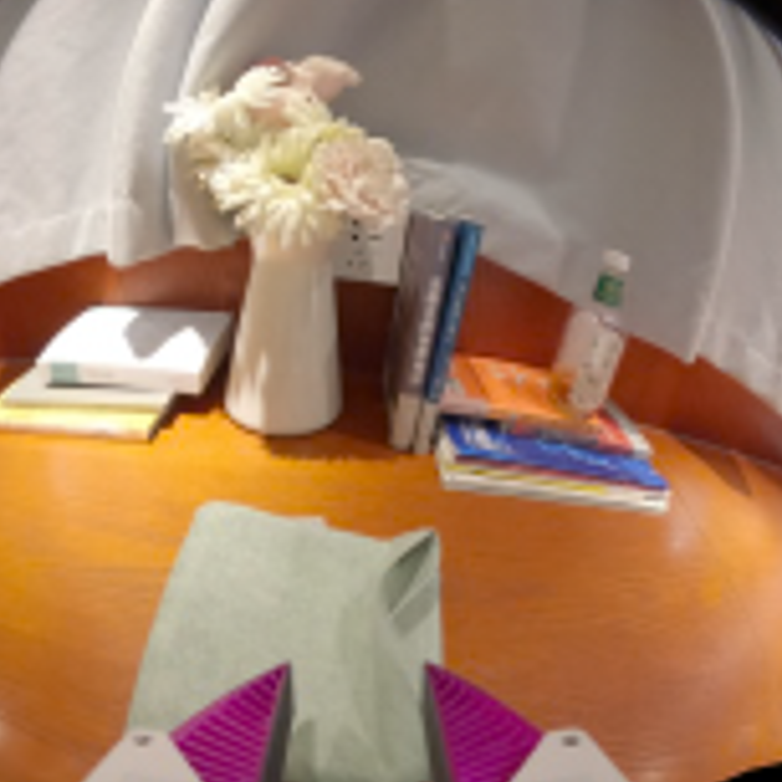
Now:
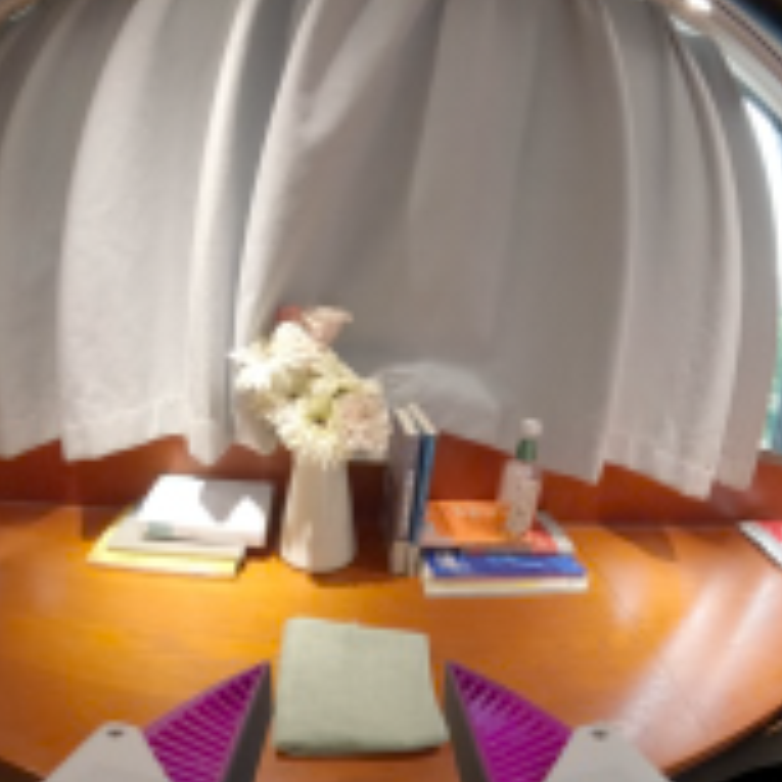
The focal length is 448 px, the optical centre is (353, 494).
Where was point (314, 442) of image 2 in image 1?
[272, 199]
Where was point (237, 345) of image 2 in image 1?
[181, 96]
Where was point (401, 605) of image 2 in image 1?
[401, 498]
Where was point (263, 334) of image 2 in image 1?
[220, 84]
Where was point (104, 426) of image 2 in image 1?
[11, 242]
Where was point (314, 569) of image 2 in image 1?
[269, 430]
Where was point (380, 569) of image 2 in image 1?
[375, 440]
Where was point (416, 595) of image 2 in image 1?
[427, 483]
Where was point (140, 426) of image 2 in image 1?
[60, 241]
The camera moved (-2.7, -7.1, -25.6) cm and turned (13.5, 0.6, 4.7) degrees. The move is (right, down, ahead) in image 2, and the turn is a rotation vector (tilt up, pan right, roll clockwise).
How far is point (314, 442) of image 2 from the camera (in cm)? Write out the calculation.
Same point in image 1: (272, 199)
Lens distortion: too large to triangulate
Estimated depth ≈ 56.0 cm
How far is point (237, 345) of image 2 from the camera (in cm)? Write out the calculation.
Same point in image 1: (181, 96)
Lens distortion: too large to triangulate
Estimated depth ≈ 58.7 cm
